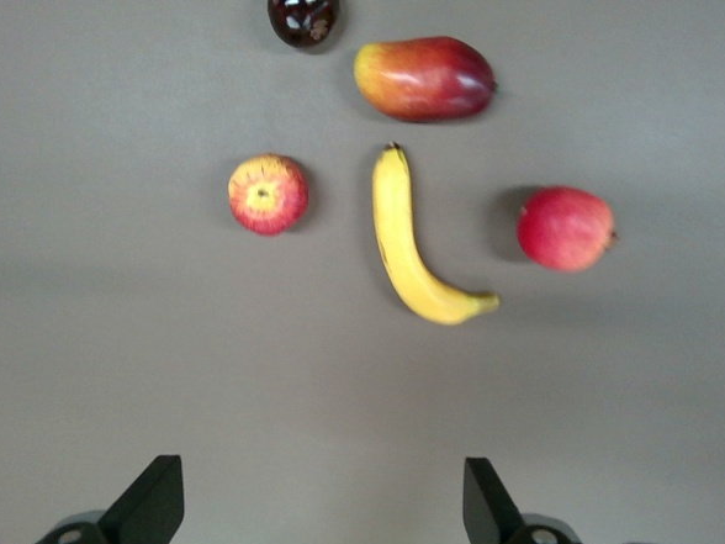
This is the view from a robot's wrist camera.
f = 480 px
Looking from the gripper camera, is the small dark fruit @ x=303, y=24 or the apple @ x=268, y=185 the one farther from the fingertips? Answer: small dark fruit
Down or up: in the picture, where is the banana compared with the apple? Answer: down
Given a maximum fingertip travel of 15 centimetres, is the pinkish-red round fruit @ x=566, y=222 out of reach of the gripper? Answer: Yes
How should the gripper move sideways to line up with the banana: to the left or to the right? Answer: right
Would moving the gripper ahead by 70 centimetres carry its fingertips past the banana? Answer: Yes
